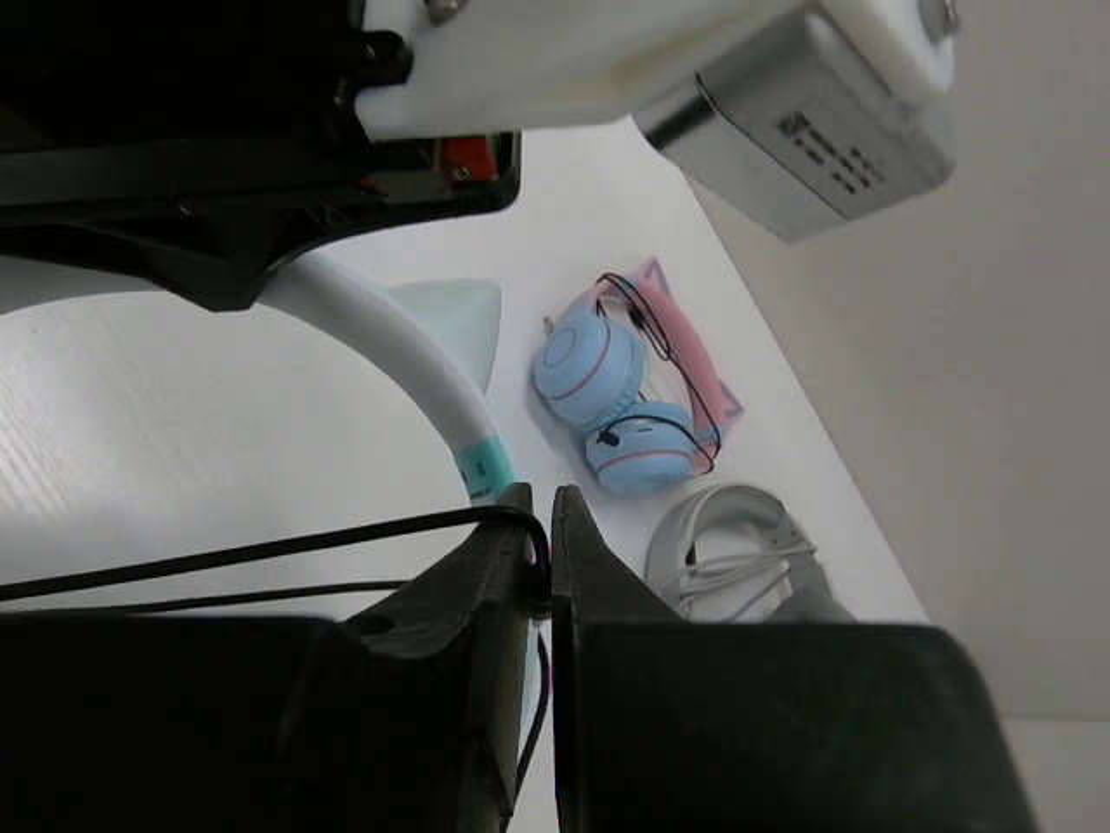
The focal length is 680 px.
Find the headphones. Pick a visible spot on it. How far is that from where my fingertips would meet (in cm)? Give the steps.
Where the fingertips would meet: at (543, 499), depth ≈ 14.9 cm
Headphones: at (646, 446), depth ≈ 47.3 cm
Ahead = object depth - fingertip depth = 47.3 - 14.9 = 32.4 cm
Right of the fingertips ≈ 5.8 cm
Down from the fingertips ≈ 0.5 cm
Straight-line distance = √(ahead² + right² + down²) = √(32.4² + 5.8² + 0.5²) = 32.9 cm
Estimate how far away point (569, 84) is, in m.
0.072
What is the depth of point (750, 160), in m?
0.083
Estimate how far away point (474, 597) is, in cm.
8.3
